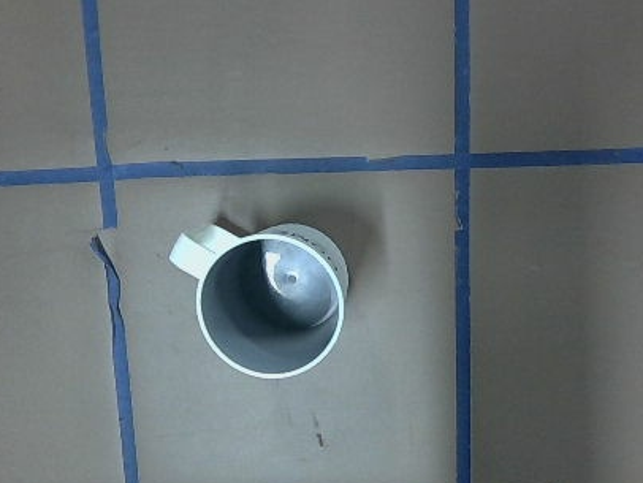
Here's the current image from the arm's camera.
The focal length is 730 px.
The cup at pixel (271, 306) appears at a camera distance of 51.3 cm.
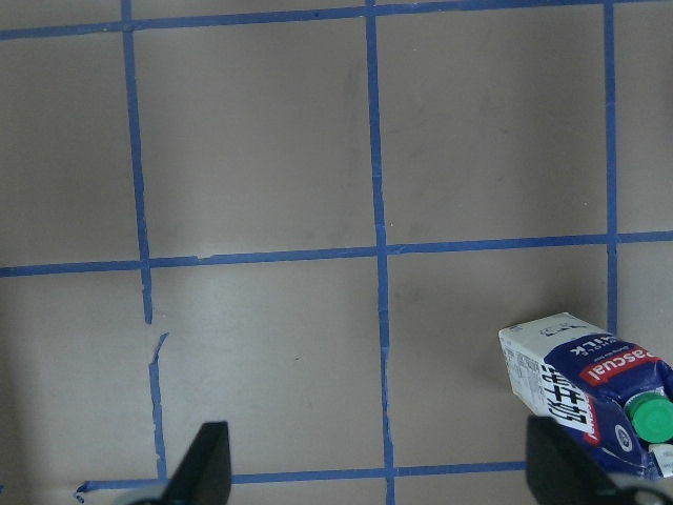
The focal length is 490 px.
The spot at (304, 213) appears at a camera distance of 50.1 cm.
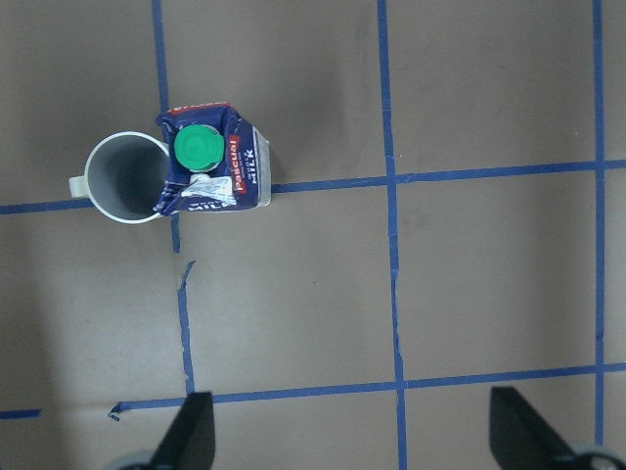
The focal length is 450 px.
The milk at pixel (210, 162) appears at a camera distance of 31.0 cm.
